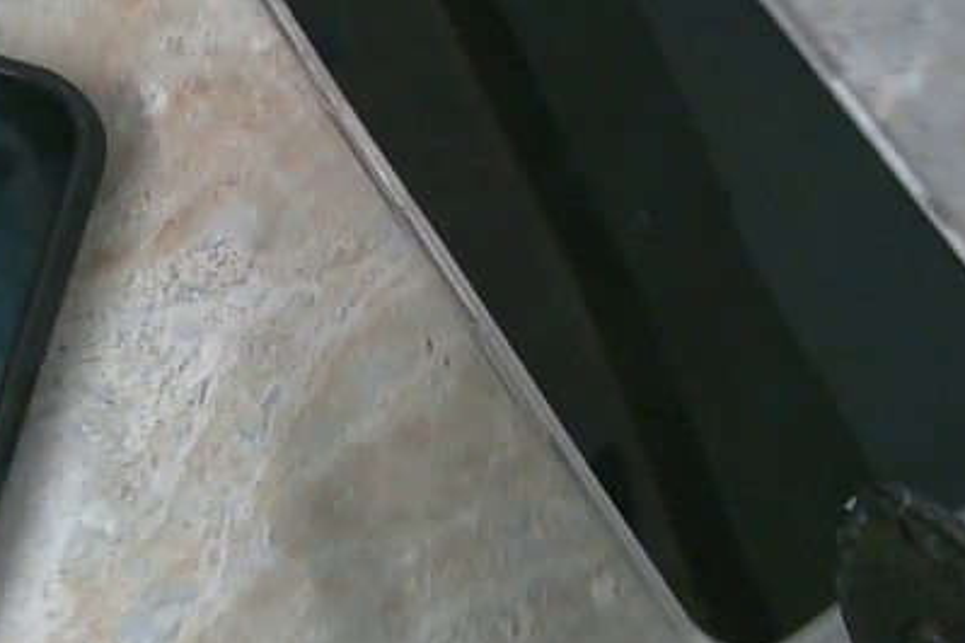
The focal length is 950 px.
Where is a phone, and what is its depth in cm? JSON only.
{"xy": [644, 192], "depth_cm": 15.4}
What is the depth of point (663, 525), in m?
0.14
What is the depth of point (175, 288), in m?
0.16
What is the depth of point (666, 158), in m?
0.15
